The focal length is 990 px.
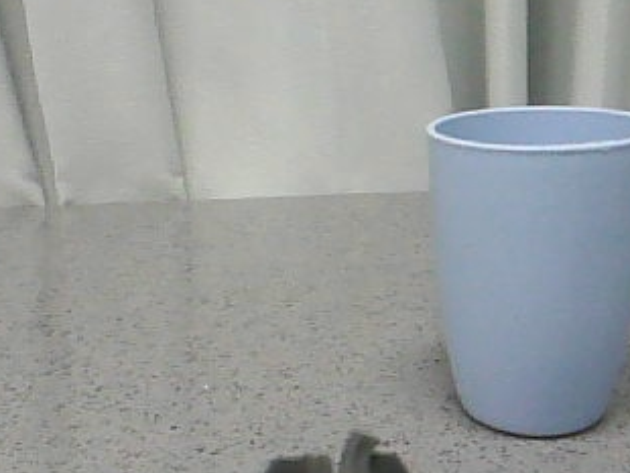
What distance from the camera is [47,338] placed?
45.6 centimetres

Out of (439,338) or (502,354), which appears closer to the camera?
(502,354)

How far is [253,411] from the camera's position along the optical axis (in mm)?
374

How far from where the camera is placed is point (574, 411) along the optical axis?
0.34 metres

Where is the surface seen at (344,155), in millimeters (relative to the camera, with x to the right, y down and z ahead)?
(20, -56, 691)

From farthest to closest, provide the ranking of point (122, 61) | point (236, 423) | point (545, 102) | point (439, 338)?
point (545, 102) > point (122, 61) > point (439, 338) > point (236, 423)

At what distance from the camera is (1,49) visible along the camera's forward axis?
66.2 centimetres

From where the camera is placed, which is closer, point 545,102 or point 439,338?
point 439,338

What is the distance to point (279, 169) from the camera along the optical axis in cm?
69.6

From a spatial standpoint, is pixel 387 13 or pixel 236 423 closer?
pixel 236 423

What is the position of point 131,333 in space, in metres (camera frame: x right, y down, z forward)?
(-0.084, 0.045, 0.455)

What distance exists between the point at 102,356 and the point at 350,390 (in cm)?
11.5

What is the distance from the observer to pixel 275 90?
0.68 metres

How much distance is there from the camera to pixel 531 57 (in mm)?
706

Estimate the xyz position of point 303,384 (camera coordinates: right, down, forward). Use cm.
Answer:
(-0.4, 5.9, 39.4)

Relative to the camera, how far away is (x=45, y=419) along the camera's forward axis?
37.3cm

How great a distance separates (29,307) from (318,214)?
0.691 ft

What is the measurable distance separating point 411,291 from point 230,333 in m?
0.10

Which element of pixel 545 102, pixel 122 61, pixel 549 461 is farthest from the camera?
pixel 545 102

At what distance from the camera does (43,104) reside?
26.28 inches

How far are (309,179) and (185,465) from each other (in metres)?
0.38

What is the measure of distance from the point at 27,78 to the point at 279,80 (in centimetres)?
16.6

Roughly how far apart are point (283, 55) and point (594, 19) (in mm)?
213
